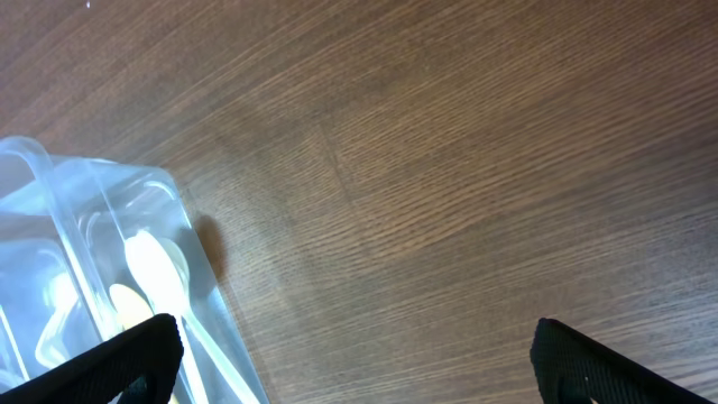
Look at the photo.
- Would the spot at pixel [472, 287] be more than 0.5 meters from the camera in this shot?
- Nope
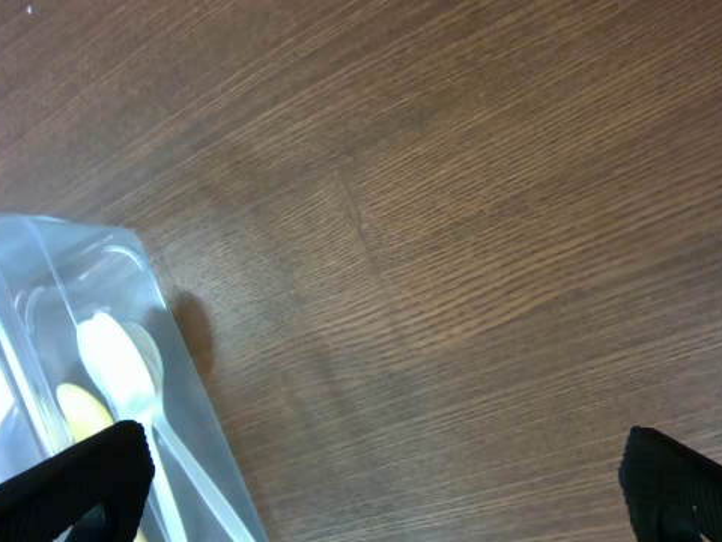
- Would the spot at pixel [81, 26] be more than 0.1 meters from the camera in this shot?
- Yep
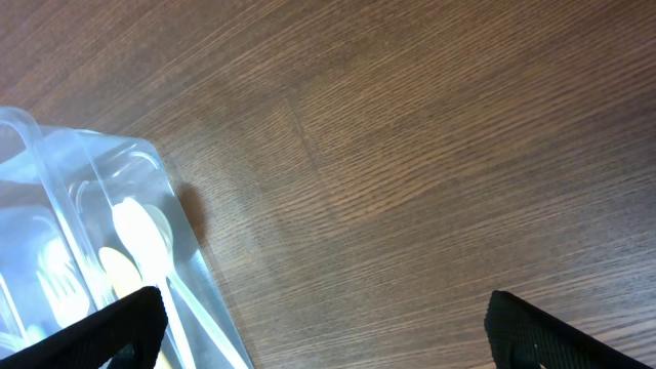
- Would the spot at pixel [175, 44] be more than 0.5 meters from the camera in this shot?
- Nope
